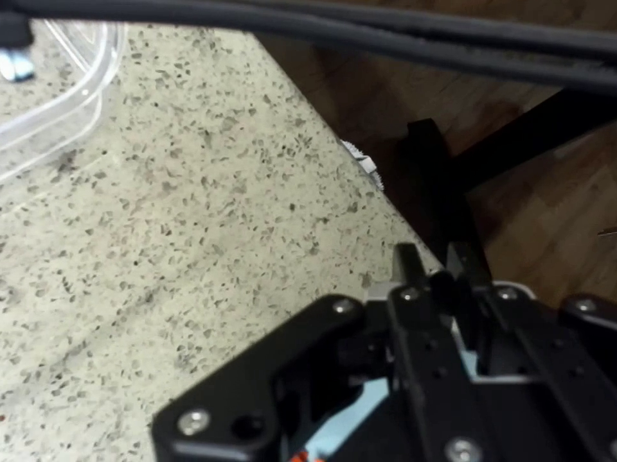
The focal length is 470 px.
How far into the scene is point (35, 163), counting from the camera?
Looking through the camera, point (35, 163) is about 223 mm away.

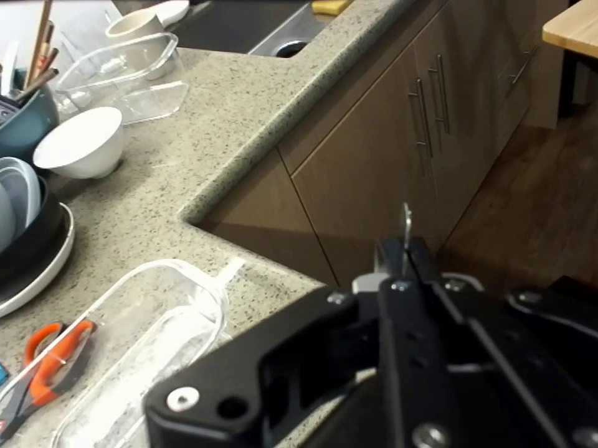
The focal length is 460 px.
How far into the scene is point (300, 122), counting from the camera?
Looking through the camera, point (300, 122) is about 670 mm away.

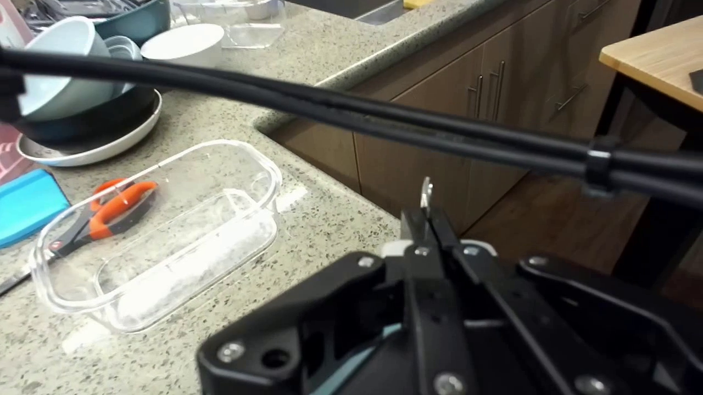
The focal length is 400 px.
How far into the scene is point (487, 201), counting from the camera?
Looking through the camera, point (487, 201) is about 1370 mm away.

